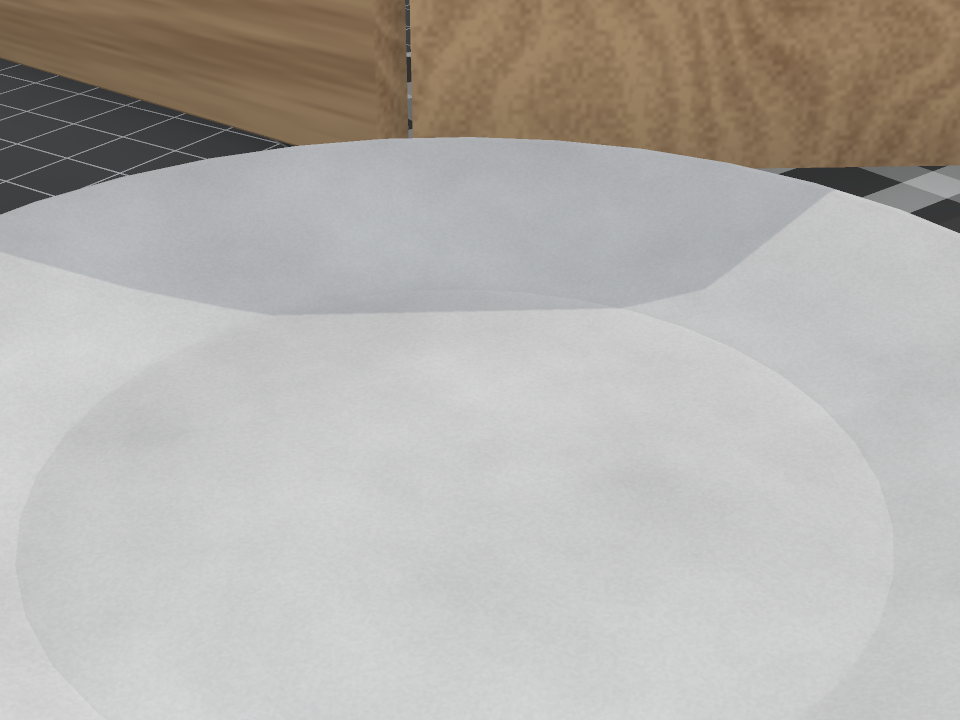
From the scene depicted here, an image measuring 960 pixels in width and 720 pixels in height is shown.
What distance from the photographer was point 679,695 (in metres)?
0.178

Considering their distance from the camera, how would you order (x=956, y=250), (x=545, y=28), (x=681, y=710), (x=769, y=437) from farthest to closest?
1. (x=545, y=28)
2. (x=956, y=250)
3. (x=769, y=437)
4. (x=681, y=710)

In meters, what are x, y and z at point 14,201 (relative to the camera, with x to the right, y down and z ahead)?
(-0.130, -0.044, 0.347)

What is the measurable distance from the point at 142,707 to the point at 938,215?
255mm

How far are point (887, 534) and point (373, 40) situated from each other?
0.202 m

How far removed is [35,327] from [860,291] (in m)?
0.176

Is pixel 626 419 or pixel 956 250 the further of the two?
pixel 956 250

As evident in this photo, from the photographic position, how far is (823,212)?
293 mm

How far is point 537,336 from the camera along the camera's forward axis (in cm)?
27.1

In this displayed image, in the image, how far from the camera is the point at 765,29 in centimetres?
35.0

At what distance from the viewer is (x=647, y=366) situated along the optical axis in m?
0.260

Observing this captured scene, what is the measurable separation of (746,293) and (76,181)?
198 millimetres

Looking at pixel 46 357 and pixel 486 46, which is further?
pixel 486 46

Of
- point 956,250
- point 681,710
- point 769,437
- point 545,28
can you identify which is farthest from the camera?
point 545,28

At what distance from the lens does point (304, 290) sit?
286mm

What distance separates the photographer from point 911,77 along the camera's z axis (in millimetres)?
359

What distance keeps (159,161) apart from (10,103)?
0.272 feet

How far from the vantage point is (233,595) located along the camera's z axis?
0.196m

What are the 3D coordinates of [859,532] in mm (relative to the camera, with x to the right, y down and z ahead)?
(65, 29, 211)

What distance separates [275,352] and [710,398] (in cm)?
9.1

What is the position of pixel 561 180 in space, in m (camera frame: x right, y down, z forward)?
(0.021, -0.046, 0.316)

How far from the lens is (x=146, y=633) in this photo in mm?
189

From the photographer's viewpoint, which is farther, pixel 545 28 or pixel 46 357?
pixel 545 28
